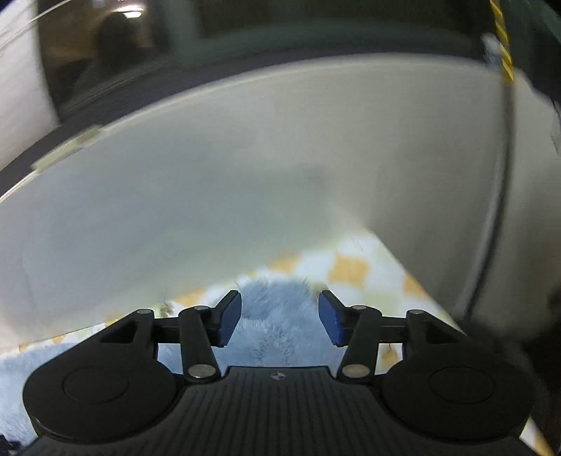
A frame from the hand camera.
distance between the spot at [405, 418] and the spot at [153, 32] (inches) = 17.6
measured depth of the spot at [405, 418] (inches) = 1.4
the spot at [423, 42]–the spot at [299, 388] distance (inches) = 22.7
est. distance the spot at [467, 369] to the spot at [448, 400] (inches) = 0.6
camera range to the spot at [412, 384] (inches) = 1.8
